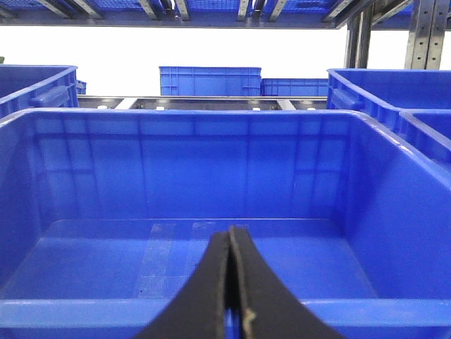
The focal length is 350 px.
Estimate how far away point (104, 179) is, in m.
0.464
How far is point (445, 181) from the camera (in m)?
0.269
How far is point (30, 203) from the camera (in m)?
0.430
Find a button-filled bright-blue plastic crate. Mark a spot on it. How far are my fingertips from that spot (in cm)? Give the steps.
Where the fingertips would meet: at (232, 256), depth ≈ 11.7 cm
Button-filled bright-blue plastic crate: at (206, 81), depth ≈ 143.5 cm
Ahead = object depth − fingertip depth = 143.5 − 11.7 = 131.8 cm
Right of the fingertips ≈ -7.4 cm
Down from the fingertips ≈ -36.2 cm
Distance = √(ahead² + right² + down²) = √(131.8² + (-7.4)² + (-36.2)²) = 136.9 cm
